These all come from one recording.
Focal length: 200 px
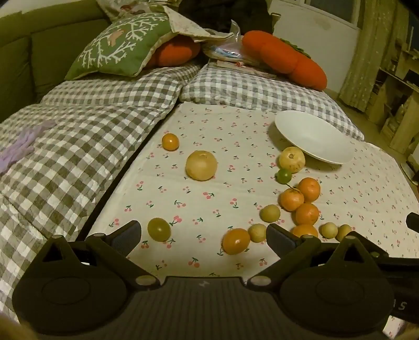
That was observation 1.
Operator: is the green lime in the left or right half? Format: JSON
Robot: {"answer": "right"}
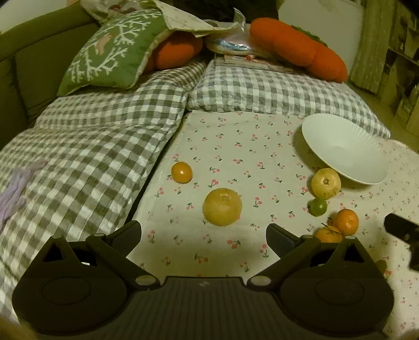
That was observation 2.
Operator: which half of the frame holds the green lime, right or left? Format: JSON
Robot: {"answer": "right"}
